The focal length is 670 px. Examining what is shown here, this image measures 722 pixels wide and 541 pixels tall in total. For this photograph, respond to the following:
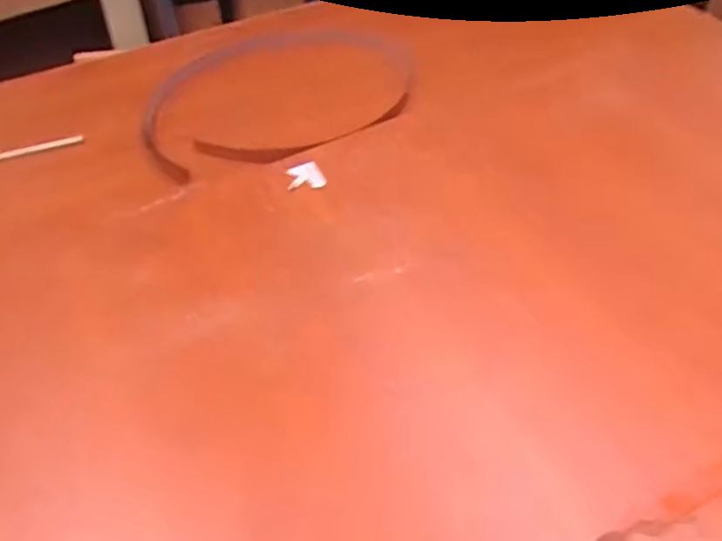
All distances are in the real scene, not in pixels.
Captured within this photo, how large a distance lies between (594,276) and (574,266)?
2.3 cm

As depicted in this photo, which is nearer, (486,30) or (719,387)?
(719,387)

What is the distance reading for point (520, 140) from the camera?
802 mm

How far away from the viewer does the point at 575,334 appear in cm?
65.7

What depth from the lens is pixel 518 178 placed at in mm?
762

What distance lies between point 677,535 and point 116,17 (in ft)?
6.240

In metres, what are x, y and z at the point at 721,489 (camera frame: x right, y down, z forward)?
(0.273, 0.165, 0.504)

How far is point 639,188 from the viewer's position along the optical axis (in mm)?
762

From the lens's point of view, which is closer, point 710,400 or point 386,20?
point 710,400

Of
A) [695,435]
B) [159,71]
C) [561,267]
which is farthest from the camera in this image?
[159,71]

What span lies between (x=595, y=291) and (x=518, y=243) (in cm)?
9.5

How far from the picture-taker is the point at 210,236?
74.8 centimetres

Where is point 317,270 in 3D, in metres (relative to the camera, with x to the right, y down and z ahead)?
(-0.047, 0.000, 0.728)

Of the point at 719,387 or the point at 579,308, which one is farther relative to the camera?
the point at 579,308

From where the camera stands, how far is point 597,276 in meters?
0.697

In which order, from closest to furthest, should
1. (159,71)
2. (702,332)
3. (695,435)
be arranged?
1. (695,435)
2. (702,332)
3. (159,71)

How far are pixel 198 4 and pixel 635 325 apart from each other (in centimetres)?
164.9

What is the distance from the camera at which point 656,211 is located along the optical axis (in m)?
0.742

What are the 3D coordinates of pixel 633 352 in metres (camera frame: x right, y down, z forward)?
(0.259, 0.078, 0.633)

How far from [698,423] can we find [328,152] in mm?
507

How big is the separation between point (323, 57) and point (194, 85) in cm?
21.0

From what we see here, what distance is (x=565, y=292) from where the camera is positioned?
688 mm

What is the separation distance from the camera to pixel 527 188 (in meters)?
0.755
